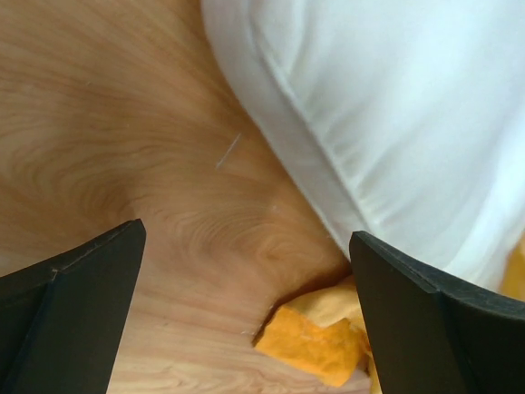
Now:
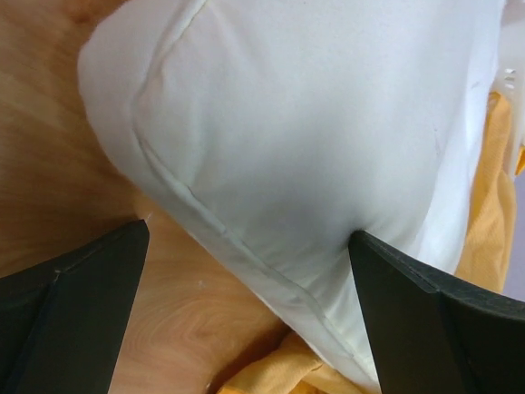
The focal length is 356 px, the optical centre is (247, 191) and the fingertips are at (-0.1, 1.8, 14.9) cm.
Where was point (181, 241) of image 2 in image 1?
[262, 165]
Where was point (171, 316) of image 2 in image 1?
[248, 231]
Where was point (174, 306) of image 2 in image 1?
[251, 222]
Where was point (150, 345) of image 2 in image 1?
[228, 251]
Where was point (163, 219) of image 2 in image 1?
[249, 141]
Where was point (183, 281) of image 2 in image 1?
[260, 202]
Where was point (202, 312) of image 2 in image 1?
[273, 236]
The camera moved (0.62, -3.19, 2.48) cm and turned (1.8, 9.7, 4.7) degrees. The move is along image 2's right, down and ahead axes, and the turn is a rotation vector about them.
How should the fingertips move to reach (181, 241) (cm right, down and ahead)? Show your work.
Match in image 1: (262, 165)
Lens distortion: small
Without the rotation = (262, 165) rotated by (-1.8, -9.7, -4.7) degrees = (200, 177)
Parallax in y = 177 - 241 = -64 px
Pixels from centre = 177 - 191 = -14 px
Depth = (focal length * move down - pixels from centre * move ahead) / parallax = (356 * (-3.19) - (-14) * 2.48) / (-64) = (-1135.64 - (-34.72)) / (-64) = -1100.92 / (-64) = 17.2 cm
Right of the camera = (x - centre x) * depth / focal length = (181 - 247) * 17.2 / 356 = -3.2 cm
Down from the camera = (y - centre y) * depth / focal length = (241 - 191) * 17.2 / 356 = 2.4 cm
Offset = (right, down, depth) - fingertips = (-3.2, 2.4, 17.2) - (-0.1, 1.8, 14.9) = (-3.1, 0.6, 2.3) cm
Between the fingers? no
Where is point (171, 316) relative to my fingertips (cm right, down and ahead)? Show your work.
Match in image 1: (248, 231)
Lens distortion: small
Without the rotation = (248, 231) rotated by (-1.8, -9.7, -4.7) degrees = (191, 245)
Parallax in y = 245 - 316 = -71 px
Pixels from centre = 245 - 191 = 54 px
Depth = (focal length * move down - pixels from centre * move ahead) / parallax = (356 * (-3.19) - 54 * 2.48) / (-71) = (-1135.64 - 133.92) / (-71) = -1269.56 / (-71) = 17.9 cm
Right of the camera = (x - centre x) * depth / focal length = (171 - 247) * 17.9 / 356 = -3.8 cm
Down from the camera = (y - centre y) * depth / focal length = (316 - 191) * 17.9 / 356 = 6.3 cm
Offset = (right, down, depth) - fingertips = (-3.8, 6.3, 17.9) - (-0.1, 1.8, 14.9) = (-3.7, 4.5, 3.0) cm
Between the fingers? no
